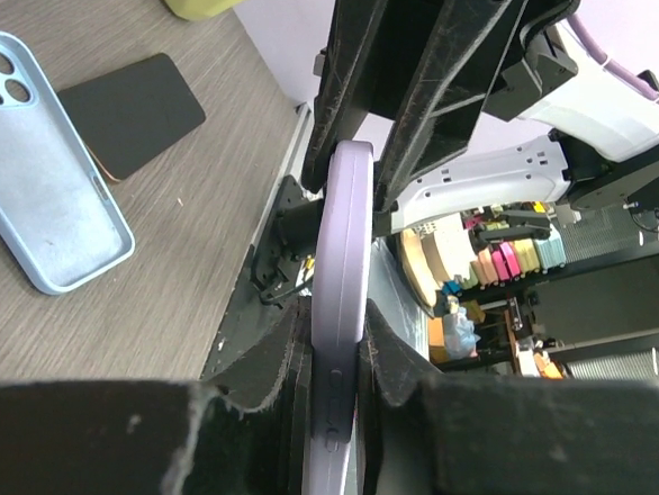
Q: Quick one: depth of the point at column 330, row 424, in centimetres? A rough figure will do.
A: 10 cm
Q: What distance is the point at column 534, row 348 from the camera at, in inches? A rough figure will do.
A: 120 in
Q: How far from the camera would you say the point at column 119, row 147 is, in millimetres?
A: 359 mm
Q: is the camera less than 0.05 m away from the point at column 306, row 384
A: no
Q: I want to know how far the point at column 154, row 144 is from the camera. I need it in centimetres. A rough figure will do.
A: 40 cm
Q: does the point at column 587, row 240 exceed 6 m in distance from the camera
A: no
